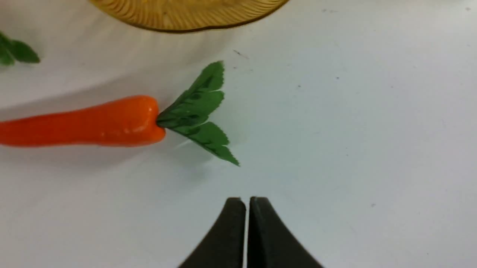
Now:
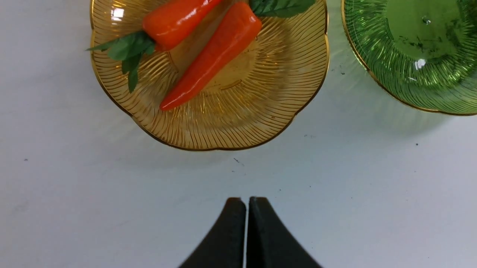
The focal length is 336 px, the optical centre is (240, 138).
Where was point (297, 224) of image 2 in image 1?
[322, 125]
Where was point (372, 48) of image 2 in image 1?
out of view
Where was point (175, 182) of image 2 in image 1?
[159, 88]
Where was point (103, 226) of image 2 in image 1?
[74, 151]
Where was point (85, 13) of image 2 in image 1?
out of view
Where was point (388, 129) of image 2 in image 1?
out of view
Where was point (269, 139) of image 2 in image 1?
[273, 9]
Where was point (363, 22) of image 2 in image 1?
out of view
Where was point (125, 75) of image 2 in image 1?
out of view
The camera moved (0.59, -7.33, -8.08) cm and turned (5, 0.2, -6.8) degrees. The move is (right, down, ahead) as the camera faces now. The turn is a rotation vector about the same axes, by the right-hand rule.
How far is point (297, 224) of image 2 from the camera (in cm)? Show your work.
Match in image 1: (322, 125)
Lens distortion: small
Corrected for the turn = (322, 125) rotated by (-5, -0.2, 6.8) degrees = (320, 164)
Shift in y = 164 - 224 = -60 px
Pixels from centre = 164 - 138 = 26 px
Depth = (focal length × move down - pixels from centre × move ahead) / shift = (336 × (-7.33) - 26 × (-8.08)) / (-60) = (-2462.88 - (-210.08)) / (-60) = -2252.8 / (-60) = 37.5 cm
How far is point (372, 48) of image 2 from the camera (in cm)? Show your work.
Match in image 1: out of view, so can't triangulate
Depth by eye ≈ 38.8 cm
